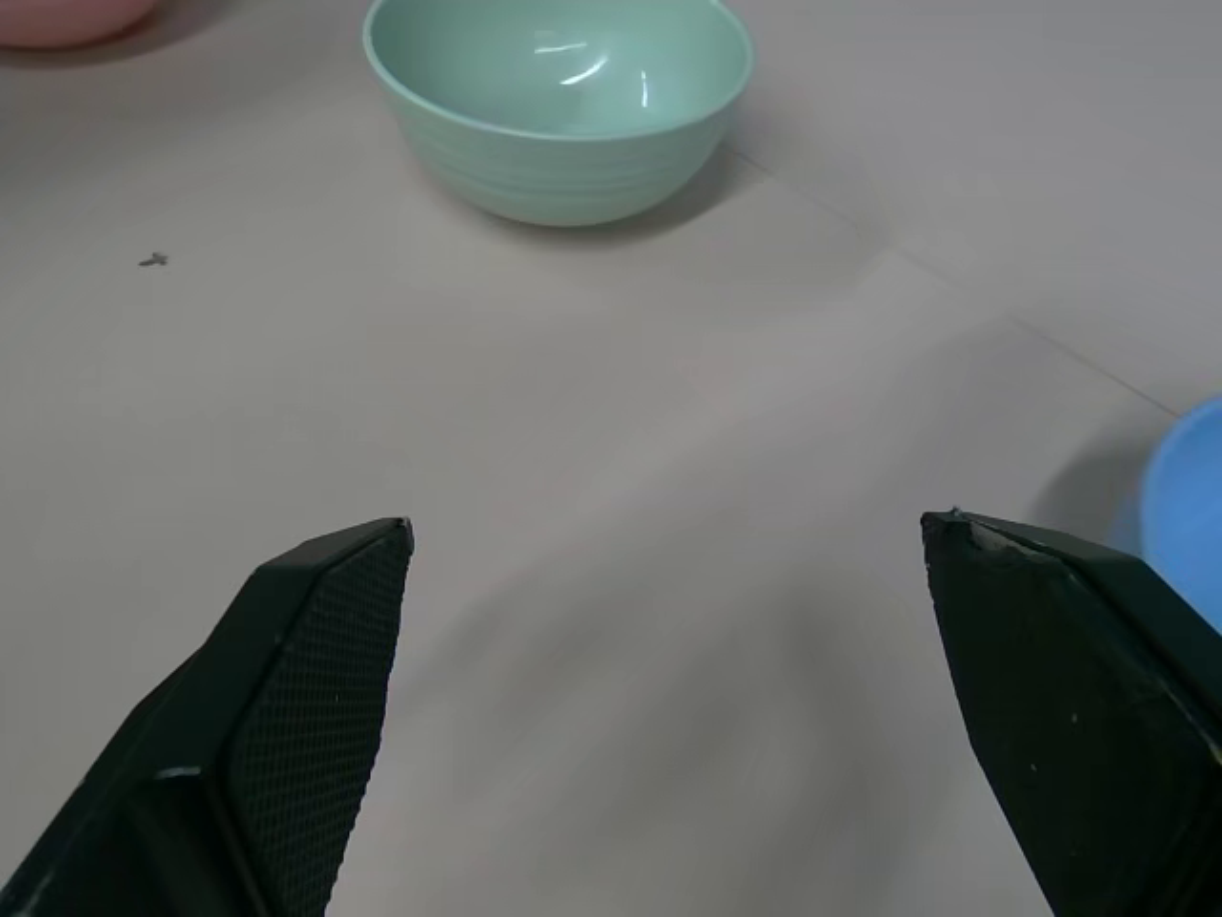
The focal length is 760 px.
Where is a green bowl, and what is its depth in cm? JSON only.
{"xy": [558, 100], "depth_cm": 29.5}
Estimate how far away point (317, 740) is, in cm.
7.0
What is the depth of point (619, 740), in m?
0.172
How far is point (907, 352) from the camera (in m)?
0.262
